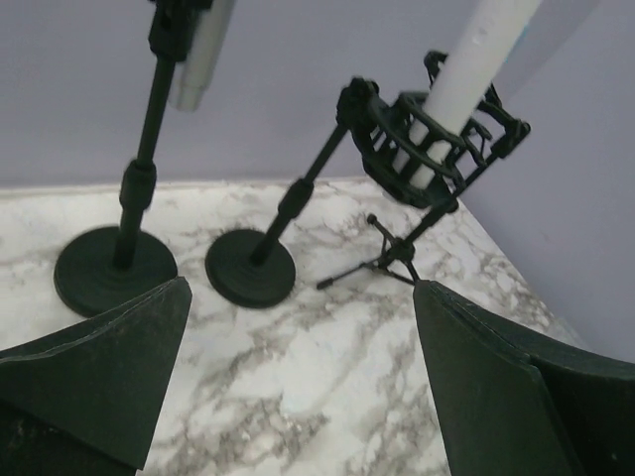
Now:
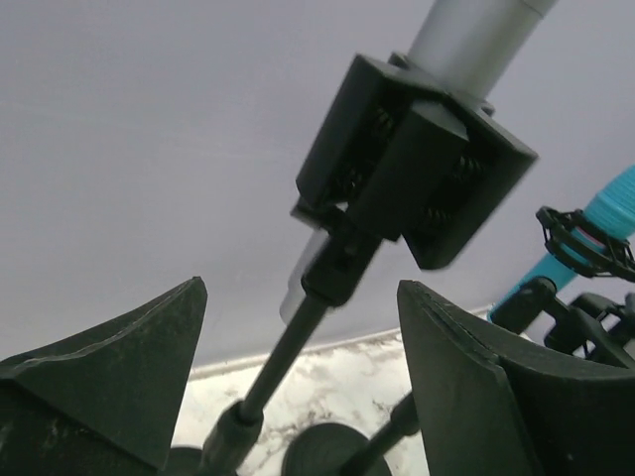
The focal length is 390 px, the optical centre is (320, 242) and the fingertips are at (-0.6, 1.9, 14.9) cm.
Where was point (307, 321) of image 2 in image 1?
[164, 82]
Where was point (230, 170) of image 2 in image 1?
out of view
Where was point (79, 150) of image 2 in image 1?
out of view
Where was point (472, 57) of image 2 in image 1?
out of view
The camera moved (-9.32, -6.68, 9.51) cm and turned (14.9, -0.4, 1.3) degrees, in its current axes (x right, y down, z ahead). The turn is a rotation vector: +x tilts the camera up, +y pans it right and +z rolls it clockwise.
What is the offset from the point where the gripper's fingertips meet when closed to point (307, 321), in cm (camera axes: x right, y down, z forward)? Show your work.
Match in image 1: (164, 82)
Lens distortion: small
With the camera's turn undone = (164, 82) rotated by (-14.9, 0.4, -1.3) degrees = (175, 195)
Parallax in x = 175 - 307 = -132 px
Pixels from centre = 175 - 320 = -145 px
Depth = (focal length * move right - pixels from centre * move ahead) / parallax = (390 * (-9.32) - (-145) * 9.51) / (-132) = (-3634.8 - (-1378.95)) / (-132) = -2255.85 / (-132) = 17.1 cm
Right of the camera = (x - centre x) * depth / focal length = (307 - 320) * 17.1 / 390 = -0.6 cm
Down from the camera = (y - centre y) * depth / focal length = (321 - 242) * 17.1 / 390 = 3.5 cm
Offset = (right, down, depth) - fingertips = (-0.6, 3.5, 17.1) - (-0.6, 1.9, 14.9) = (0.0, 1.6, 2.2) cm
Between the fingers? no
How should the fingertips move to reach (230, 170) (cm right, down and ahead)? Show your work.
Match in image 1: out of view, so can't triangulate
Estimated depth ≈ 25.4 cm
Right of the camera = (x - centre x) * depth / focal length = (230 - 320) * 25.4 / 390 = -5.9 cm
Down from the camera = (y - centre y) * depth / focal length = (170 - 242) * 25.4 / 390 = -4.7 cm
Offset = (right, down, depth) - fingertips = (-5.9, -4.7, 25.4) - (-0.6, 1.9, 14.9) = (-5.3, -6.6, 10.5) cm
Between the fingers? no
